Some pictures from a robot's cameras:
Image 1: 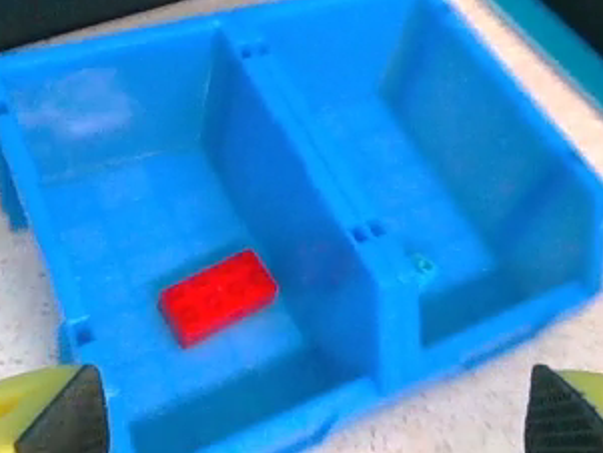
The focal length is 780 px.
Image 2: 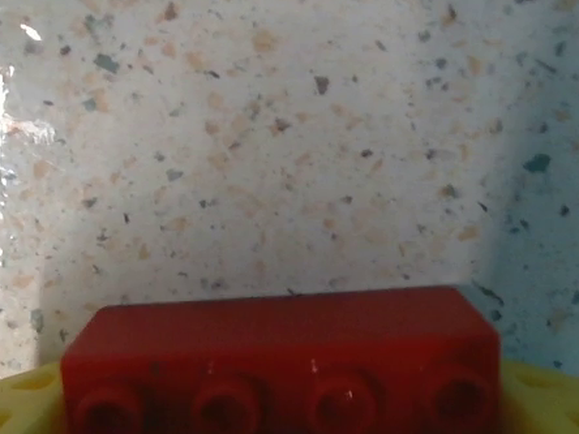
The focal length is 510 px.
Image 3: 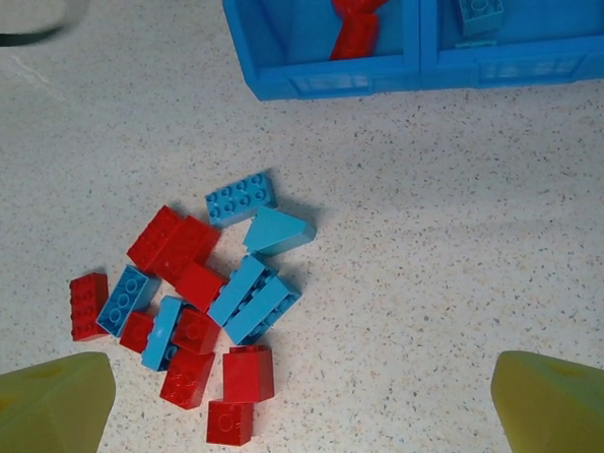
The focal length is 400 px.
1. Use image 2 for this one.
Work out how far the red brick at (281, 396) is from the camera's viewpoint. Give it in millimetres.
73 mm
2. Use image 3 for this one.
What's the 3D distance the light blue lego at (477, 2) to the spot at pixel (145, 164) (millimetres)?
367 mm
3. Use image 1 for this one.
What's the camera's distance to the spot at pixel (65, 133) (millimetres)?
476 mm
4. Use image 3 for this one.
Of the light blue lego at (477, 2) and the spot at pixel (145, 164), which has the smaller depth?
the light blue lego at (477, 2)
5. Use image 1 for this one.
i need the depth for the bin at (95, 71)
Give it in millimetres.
446 mm
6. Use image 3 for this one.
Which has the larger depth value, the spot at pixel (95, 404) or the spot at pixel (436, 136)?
the spot at pixel (436, 136)
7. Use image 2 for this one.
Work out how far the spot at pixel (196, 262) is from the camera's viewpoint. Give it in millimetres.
90 mm
